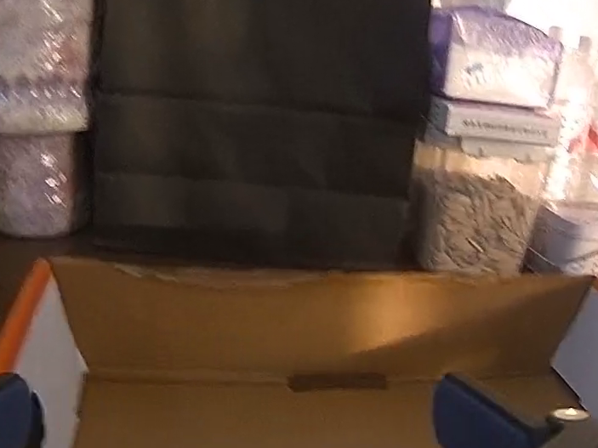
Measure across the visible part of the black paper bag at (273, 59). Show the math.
Physical span ≈ 25.7 cm
Edges: (101, 45), (428, 72)
Span in the image = sqrt((428 - 101)^2 + (72 - 45)^2) = 328 px
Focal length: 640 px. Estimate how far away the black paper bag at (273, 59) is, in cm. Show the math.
Depth = focal length * physical span / span in the image = 640 * 25.7 / 328 = 50.1 cm
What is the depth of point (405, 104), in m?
0.476
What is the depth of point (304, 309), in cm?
33.7
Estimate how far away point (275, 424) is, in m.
0.314
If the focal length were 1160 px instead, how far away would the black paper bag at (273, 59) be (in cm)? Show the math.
Depth = focal length * physical span / span in the image = 1160 * 25.7 / 328 = 90.9 cm
